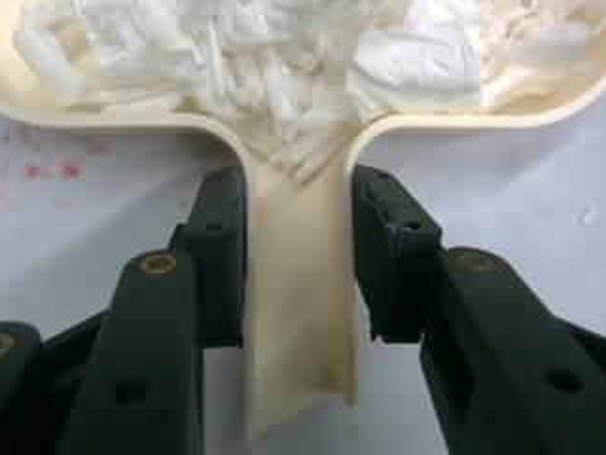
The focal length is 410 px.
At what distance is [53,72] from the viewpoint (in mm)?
92

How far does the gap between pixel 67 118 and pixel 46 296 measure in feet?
0.166

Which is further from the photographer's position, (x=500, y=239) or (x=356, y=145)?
(x=500, y=239)

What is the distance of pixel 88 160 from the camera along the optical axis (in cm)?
11.0

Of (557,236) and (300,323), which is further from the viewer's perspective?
(557,236)

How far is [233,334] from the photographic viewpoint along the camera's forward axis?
79mm

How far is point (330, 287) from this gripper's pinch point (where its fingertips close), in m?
0.023

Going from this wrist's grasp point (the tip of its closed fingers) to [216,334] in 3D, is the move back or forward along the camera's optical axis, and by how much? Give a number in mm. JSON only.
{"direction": "back", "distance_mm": 30}

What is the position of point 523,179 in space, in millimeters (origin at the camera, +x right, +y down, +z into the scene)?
(67, -15, 130)

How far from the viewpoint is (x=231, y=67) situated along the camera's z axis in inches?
3.90

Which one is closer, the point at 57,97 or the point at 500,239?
the point at 57,97

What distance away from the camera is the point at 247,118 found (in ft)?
0.335

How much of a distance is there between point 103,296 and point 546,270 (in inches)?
5.19

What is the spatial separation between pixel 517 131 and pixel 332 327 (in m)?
0.083

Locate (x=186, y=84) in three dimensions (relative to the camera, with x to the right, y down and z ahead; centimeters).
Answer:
(-2.8, -3.4, 9.6)

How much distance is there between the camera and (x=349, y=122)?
0.104 metres

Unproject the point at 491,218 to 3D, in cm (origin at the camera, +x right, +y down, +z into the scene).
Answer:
(5.7, -0.3, 12.8)

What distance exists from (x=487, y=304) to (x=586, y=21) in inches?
3.55

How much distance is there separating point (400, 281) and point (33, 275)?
9.7 centimetres

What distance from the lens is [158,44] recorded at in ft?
0.307

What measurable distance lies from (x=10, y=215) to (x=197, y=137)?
5.6cm

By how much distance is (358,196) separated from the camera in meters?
0.094

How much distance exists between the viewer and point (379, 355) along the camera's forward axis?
119mm

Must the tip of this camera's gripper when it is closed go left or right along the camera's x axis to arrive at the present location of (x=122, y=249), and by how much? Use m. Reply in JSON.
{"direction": "left", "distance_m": 0.048}

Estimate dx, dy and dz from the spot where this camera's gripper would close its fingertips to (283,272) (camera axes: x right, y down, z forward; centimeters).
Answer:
(-0.3, 1.6, 0.0)
